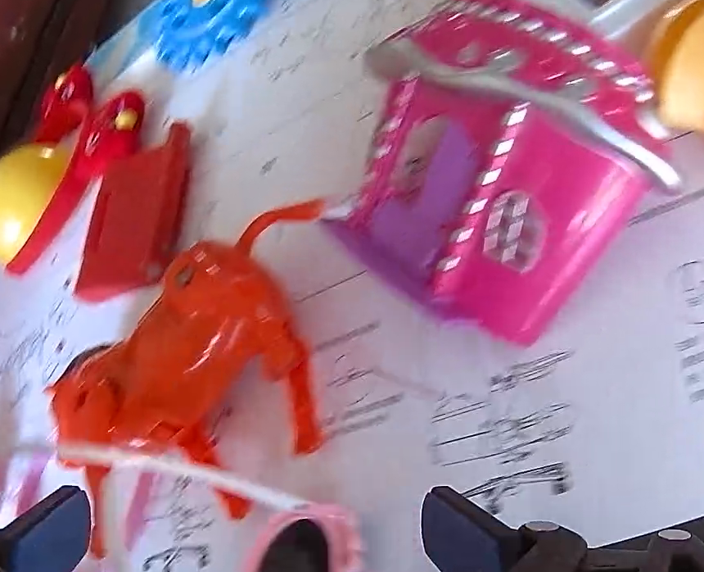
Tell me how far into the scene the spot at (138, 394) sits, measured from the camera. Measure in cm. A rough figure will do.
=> 23 centimetres
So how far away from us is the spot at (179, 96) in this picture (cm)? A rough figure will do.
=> 40 centimetres
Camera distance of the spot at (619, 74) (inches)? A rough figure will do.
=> 7 inches
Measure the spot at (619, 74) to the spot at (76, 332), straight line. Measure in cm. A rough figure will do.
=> 33 centimetres
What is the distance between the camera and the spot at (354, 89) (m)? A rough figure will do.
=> 0.30 metres
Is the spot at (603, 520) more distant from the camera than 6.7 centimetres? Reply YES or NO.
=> YES
